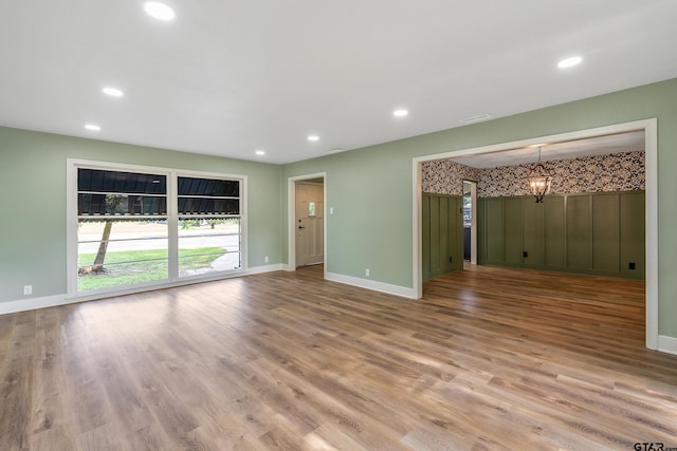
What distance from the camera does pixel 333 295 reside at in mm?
5004

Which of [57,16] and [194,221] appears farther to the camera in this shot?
[194,221]

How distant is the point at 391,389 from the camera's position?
2271 mm

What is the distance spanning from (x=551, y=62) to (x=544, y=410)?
267 centimetres

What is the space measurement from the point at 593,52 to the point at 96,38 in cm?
371

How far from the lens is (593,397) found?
7.01 ft

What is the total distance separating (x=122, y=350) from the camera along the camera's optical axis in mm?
2965

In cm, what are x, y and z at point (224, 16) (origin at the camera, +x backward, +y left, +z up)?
(-190, 72, 132)

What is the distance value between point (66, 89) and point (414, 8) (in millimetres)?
3336

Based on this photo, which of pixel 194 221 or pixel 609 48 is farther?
pixel 194 221

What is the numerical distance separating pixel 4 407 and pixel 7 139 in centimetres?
392

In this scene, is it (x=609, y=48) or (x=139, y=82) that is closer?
(x=609, y=48)

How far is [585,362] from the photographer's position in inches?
104

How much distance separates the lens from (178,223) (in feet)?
18.8

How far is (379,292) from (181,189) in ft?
13.9

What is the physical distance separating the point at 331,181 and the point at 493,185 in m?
4.62

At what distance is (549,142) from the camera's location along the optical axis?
11.5ft

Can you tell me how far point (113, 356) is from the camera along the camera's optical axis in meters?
2.83

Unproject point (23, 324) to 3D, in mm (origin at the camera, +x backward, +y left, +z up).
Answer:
(-3689, 3868, -1222)

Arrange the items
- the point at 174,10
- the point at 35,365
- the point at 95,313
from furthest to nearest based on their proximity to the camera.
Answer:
1. the point at 95,313
2. the point at 35,365
3. the point at 174,10

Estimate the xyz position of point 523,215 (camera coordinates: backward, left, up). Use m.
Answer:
(-7.43, -4.57, 0.24)

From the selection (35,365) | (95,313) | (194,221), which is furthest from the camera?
(194,221)

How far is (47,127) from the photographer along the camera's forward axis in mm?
4156
